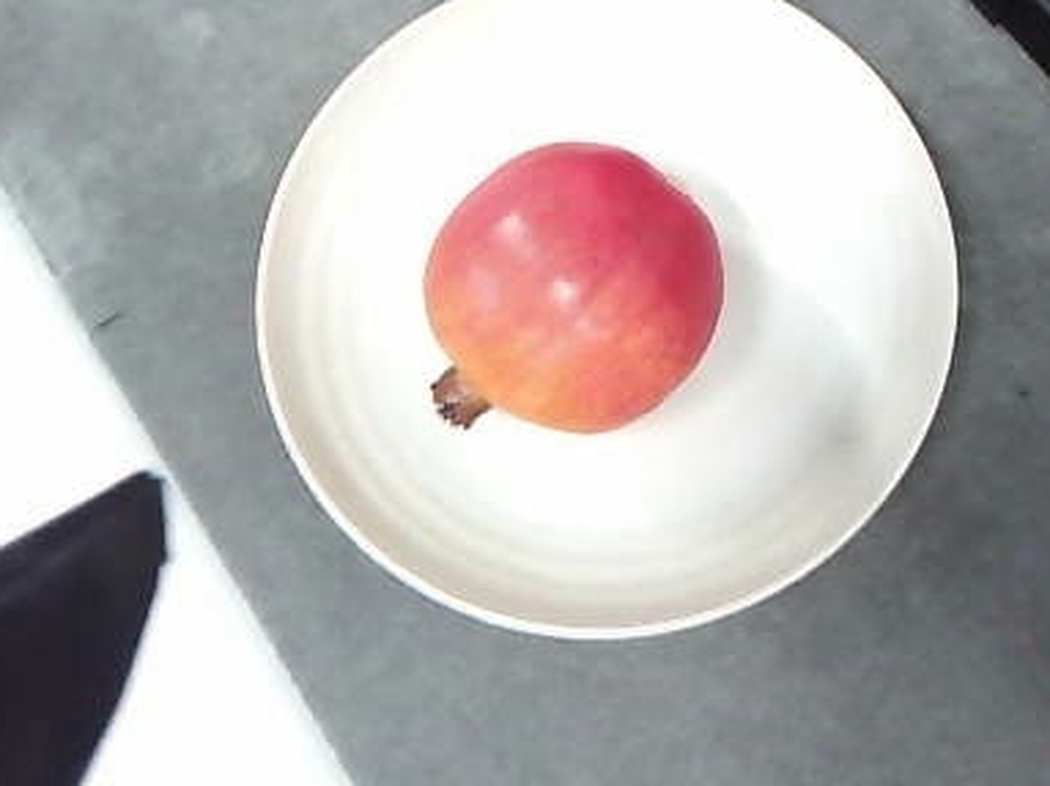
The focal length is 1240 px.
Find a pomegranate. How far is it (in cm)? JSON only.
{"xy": [577, 283], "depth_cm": 30.6}
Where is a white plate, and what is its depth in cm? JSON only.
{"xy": [662, 524], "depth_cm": 34.9}
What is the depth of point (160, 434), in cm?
37.5
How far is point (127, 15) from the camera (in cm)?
42.4
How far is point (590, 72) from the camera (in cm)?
39.8
